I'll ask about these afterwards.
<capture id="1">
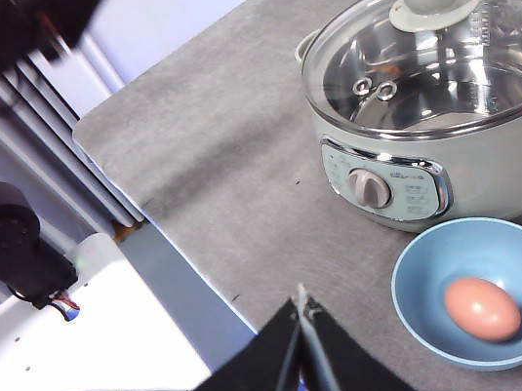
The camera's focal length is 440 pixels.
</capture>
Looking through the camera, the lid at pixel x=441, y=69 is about 455 mm away.
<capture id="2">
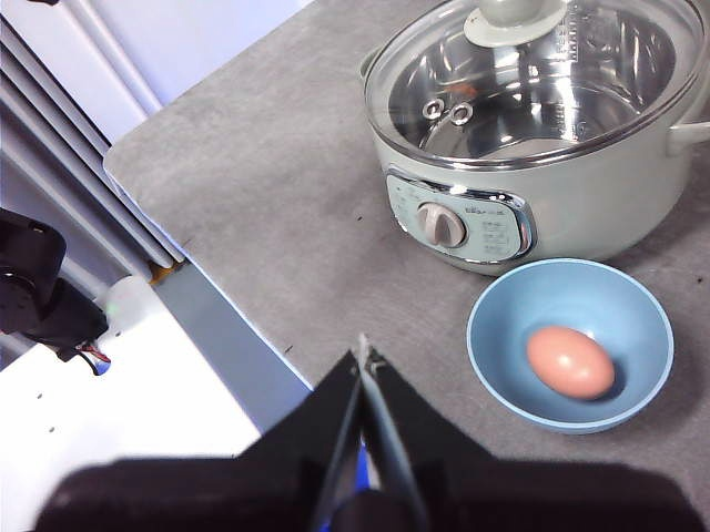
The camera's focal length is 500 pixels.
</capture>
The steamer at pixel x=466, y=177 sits 327 mm from the camera.
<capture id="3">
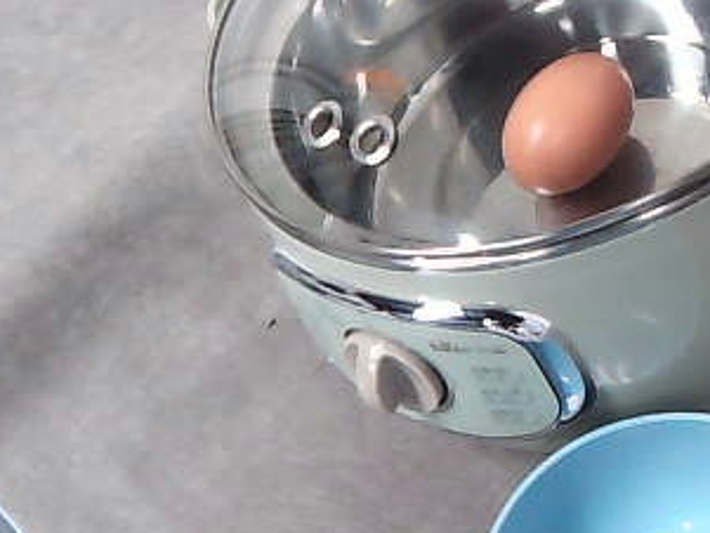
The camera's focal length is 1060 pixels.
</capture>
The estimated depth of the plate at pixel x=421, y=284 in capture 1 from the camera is 368 mm.
